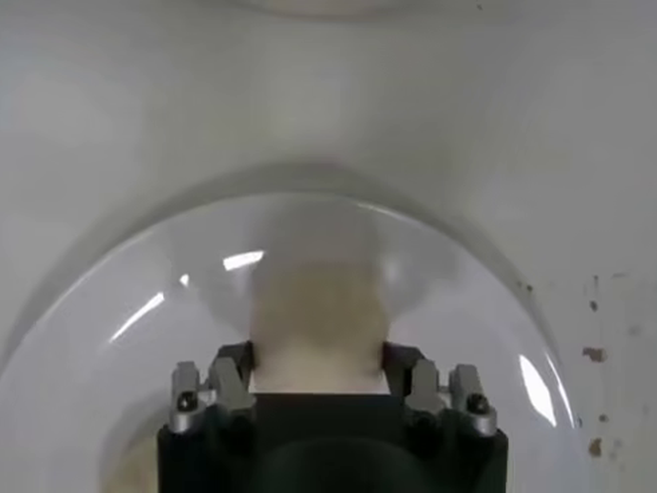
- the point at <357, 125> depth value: 26.2 centimeters
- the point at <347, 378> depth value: 25.3 centimeters
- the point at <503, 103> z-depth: 28.1 centimeters
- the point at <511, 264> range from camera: 27.5 centimeters
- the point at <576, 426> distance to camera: 25.4 centimeters
